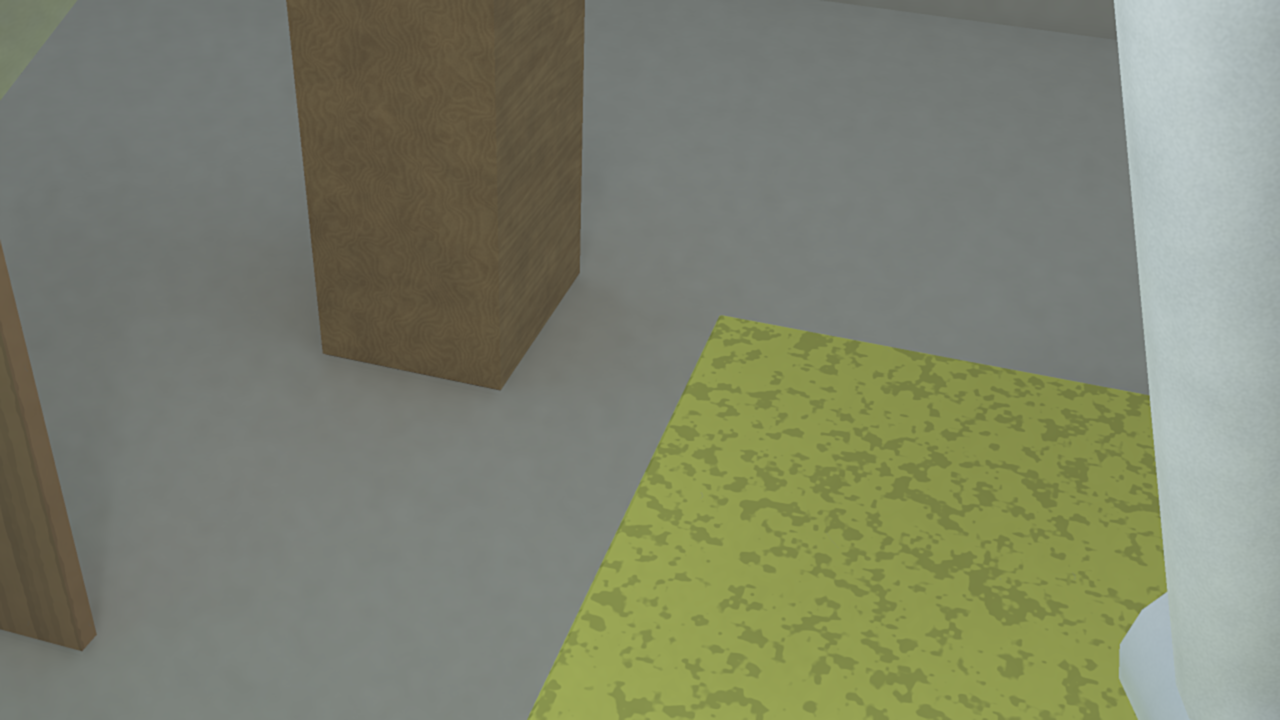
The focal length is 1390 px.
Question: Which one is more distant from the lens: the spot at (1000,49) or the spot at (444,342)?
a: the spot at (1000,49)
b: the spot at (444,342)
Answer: a: the spot at (1000,49)

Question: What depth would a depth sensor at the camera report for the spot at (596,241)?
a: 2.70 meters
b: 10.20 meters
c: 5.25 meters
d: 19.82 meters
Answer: a: 2.70 meters

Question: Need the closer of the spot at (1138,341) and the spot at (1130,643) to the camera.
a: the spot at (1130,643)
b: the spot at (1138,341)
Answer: a: the spot at (1130,643)

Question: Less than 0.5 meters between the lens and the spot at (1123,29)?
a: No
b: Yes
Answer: b: Yes

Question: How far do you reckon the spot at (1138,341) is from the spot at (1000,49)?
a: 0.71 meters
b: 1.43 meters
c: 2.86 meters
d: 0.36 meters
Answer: b: 1.43 meters

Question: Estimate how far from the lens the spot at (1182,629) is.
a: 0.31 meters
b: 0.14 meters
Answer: a: 0.31 meters

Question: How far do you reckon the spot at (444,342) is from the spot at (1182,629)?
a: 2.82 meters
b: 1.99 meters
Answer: b: 1.99 meters

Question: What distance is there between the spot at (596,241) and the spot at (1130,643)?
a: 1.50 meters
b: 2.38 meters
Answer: b: 2.38 meters

